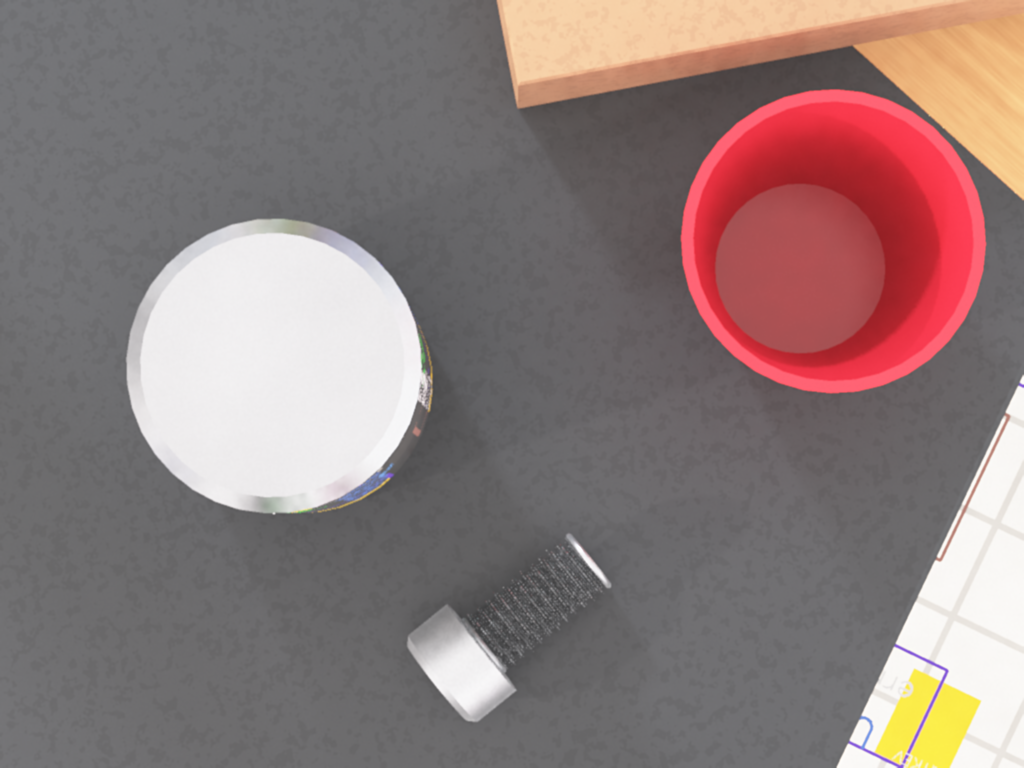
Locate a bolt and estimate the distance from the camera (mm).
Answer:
(493, 638), 809 mm

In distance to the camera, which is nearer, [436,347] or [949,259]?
[949,259]

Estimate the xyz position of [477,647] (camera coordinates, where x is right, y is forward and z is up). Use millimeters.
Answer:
(-10, 801, -73)

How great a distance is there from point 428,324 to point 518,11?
0.10m

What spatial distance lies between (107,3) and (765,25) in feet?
0.63

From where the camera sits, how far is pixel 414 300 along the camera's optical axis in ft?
2.74

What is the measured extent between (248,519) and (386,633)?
51 millimetres

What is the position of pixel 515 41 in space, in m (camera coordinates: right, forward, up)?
(0.001, 0.792, 0.093)

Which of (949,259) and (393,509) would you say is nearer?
(949,259)

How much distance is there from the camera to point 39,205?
2.746 feet

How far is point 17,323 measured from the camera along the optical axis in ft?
2.74

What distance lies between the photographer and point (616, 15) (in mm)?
792

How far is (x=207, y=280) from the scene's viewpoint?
72.6 centimetres

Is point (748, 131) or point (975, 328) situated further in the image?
point (975, 328)

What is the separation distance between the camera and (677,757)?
2.725 ft

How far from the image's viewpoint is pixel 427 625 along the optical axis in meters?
0.81

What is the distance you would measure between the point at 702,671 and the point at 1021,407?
0.86 metres

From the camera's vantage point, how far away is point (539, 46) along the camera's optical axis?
792 mm
